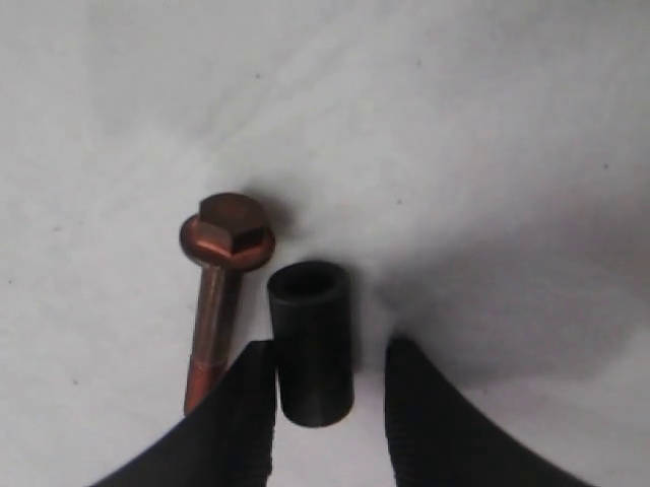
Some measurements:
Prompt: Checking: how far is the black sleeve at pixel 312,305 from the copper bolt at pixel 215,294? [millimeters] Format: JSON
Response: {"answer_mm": 23}

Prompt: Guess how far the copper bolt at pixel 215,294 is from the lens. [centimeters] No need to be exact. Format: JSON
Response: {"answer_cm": 11}

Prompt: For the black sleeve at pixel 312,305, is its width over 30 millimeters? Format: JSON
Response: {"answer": false}

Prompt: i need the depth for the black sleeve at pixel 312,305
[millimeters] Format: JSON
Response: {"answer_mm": 101}

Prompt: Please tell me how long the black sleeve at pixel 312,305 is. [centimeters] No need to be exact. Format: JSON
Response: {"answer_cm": 4}

